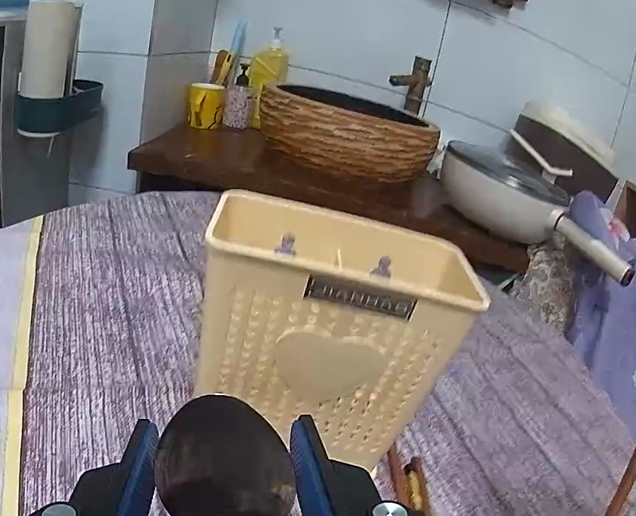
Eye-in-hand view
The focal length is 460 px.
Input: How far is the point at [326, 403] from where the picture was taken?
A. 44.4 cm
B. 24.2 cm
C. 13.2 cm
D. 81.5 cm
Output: B
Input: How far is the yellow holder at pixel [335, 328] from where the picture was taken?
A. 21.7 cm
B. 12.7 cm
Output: A
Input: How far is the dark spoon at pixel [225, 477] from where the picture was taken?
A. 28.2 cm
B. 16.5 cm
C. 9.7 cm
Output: C
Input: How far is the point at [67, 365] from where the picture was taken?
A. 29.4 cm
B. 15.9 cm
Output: A
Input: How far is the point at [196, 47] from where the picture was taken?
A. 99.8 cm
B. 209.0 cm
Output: A
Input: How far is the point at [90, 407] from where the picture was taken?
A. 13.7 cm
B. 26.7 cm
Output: B
